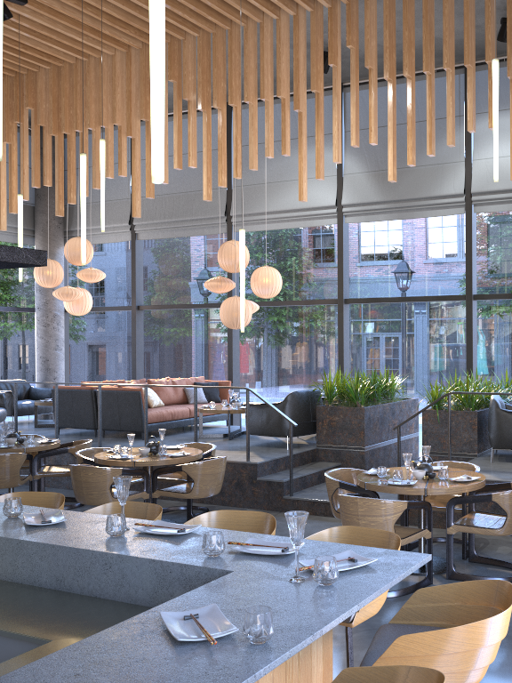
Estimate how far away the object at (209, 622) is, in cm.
219.5
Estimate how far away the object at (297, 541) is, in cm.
266.7
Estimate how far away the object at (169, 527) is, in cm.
337.1
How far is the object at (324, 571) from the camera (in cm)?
262.0
